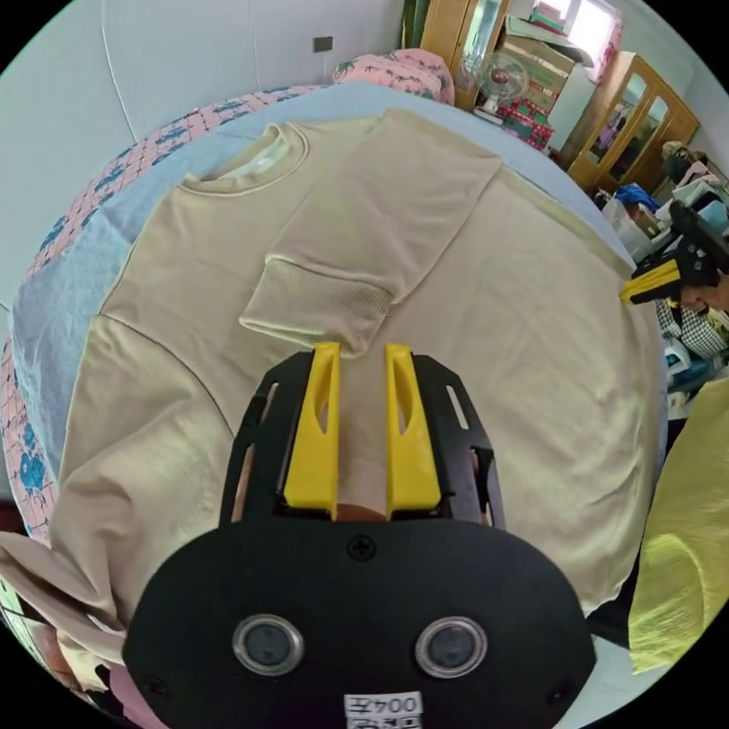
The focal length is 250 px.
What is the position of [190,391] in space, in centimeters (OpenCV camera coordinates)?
(-15.3, 2.6, 19.1)

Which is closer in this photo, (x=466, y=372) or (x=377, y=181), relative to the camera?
(x=466, y=372)

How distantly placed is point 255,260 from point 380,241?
0.470ft

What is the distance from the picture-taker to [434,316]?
0.844ft

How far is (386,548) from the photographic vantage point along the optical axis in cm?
4.8

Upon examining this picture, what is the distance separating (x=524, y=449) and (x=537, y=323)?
15.4 cm

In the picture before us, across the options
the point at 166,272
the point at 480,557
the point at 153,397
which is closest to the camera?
the point at 480,557

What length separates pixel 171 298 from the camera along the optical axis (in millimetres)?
223

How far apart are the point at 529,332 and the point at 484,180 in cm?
29.4

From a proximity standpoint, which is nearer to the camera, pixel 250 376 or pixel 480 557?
pixel 480 557

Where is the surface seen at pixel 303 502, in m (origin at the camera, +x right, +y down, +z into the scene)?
(-0.016, 0.038, 0.062)

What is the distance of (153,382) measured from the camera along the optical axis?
0.636ft

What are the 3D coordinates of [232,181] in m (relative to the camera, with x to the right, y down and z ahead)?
(-0.199, -0.271, 0.285)

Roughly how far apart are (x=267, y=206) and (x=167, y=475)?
32.7 centimetres

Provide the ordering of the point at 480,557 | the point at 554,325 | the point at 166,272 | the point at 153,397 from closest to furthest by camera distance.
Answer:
the point at 480,557 < the point at 153,397 < the point at 166,272 < the point at 554,325

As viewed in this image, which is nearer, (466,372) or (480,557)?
(480,557)

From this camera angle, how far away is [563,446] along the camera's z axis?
0.744 feet

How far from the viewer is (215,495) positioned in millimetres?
160

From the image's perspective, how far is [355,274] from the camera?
0.24 meters

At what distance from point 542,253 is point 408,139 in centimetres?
32.1

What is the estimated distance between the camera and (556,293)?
29.2 cm

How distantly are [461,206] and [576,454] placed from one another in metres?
0.36

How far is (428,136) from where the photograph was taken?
0.36 metres
